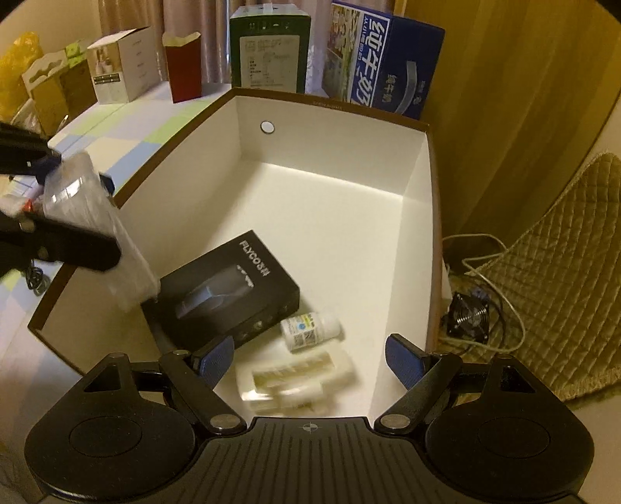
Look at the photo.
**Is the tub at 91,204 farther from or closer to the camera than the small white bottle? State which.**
Closer.

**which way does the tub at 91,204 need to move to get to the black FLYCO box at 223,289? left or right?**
Right.

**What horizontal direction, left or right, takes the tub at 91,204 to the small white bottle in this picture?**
Right.

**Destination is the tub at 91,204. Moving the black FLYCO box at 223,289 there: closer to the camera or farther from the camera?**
Closer.

